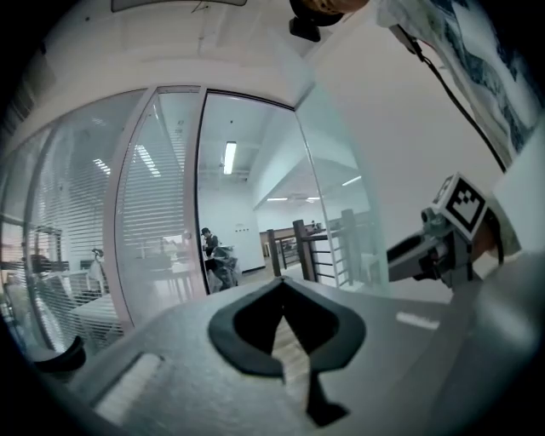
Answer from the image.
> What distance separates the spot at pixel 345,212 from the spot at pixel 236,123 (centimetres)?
Straight line: 261.3 cm.
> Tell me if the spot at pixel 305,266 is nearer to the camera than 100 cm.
no
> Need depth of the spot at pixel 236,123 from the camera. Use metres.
Somewhere near 2.199 m.
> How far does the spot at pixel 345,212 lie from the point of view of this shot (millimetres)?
It's 956 mm away.
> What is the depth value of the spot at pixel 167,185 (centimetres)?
49.8 cm from the camera.
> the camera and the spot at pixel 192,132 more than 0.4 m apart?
yes
